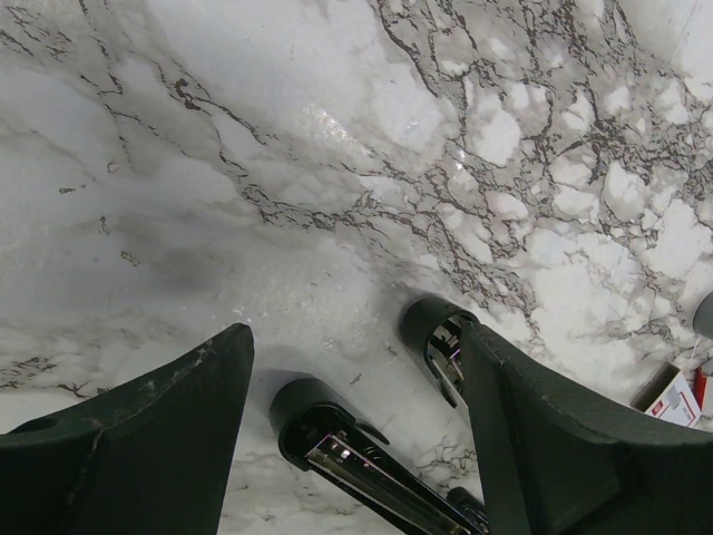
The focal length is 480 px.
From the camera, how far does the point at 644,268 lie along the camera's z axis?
266mm

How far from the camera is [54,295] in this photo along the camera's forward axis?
14.9cm

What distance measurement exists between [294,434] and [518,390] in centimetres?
10.2

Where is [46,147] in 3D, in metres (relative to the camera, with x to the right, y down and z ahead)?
(-0.085, -0.033, 0.136)

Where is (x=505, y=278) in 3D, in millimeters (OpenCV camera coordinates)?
(70, 5, 223)

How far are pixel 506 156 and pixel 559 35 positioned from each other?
5.2 centimetres

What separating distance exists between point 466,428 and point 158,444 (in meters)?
0.197

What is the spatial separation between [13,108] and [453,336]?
0.153 meters

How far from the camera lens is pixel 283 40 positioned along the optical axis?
0.493 feet

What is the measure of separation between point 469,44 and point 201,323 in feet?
0.459

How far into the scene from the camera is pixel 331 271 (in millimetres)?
185

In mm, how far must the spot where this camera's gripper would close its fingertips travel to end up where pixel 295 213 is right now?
50

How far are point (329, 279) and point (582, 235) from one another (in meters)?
0.134

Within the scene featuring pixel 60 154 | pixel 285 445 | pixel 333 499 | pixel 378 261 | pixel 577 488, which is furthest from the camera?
pixel 333 499

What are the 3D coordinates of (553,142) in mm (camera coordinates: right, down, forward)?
(86, -55, 207)

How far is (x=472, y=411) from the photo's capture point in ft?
0.428

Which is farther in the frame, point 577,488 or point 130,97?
point 130,97

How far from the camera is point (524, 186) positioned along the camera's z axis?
0.209 meters

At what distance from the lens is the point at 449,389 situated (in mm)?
195

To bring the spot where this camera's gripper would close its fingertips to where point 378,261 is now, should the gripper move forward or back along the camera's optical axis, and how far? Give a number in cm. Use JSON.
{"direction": "forward", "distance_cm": 4.3}

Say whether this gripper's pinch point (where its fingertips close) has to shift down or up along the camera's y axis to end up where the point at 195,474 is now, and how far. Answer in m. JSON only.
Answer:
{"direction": "down", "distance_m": 0.022}

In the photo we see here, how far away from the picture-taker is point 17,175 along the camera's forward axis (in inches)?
5.33

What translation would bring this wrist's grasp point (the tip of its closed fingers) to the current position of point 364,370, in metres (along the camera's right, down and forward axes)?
(0.003, 0.024, 0.060)

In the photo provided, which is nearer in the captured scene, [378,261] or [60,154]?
[60,154]

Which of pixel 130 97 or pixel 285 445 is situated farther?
pixel 285 445

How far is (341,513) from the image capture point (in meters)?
0.233

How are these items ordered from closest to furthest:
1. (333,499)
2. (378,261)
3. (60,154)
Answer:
(60,154) < (378,261) < (333,499)
